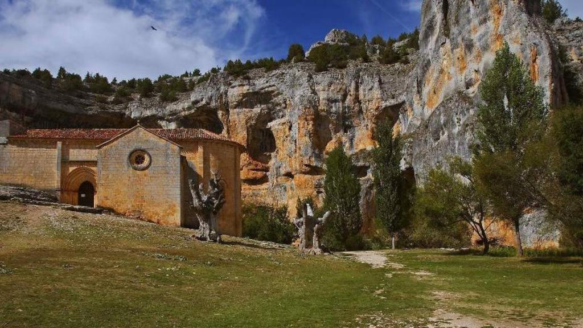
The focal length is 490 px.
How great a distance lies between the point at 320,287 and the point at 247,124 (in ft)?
168

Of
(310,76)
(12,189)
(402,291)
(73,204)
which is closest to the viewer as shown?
(402,291)

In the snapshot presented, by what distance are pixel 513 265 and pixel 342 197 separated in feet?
82.2

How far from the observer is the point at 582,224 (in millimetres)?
21297

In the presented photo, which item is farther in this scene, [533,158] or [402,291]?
[533,158]

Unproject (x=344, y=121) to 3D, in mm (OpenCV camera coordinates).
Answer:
(6901, -5572, 63344)

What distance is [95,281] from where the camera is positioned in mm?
13289

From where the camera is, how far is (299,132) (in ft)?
206

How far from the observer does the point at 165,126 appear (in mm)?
68562

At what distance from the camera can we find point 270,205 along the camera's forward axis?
64062mm

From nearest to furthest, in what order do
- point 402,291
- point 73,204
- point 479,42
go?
point 402,291
point 73,204
point 479,42

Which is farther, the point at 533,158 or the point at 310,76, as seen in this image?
the point at 310,76

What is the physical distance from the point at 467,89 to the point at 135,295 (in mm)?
41799

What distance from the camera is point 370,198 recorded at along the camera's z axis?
57.6m

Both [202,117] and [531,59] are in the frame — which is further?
[202,117]

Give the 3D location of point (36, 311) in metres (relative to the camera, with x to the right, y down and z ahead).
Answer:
(-5.16, 2.98, 9.89)

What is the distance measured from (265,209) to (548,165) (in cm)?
3897

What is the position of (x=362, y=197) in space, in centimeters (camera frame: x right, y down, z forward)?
(838, 397, 5728)

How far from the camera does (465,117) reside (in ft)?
144

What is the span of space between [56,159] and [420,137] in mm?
34644

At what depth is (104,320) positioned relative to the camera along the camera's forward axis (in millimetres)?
9898

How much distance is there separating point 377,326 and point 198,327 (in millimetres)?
3825

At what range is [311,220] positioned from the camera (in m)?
30.1
